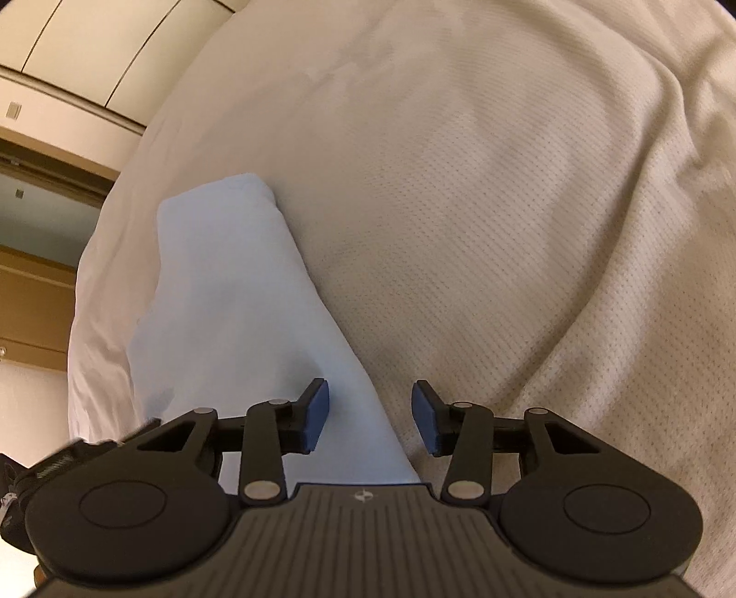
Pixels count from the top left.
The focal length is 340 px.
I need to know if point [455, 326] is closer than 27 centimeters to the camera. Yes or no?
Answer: Yes.
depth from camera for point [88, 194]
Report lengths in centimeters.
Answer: Approx. 239.5 centimeters.
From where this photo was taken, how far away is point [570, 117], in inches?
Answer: Approx. 4.8 inches.
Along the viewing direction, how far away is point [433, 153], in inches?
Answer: Approx. 6.4 inches.
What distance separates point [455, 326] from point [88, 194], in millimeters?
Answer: Approx. 3793 millimeters.
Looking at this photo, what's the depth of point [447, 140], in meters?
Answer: Approx. 0.158 meters.
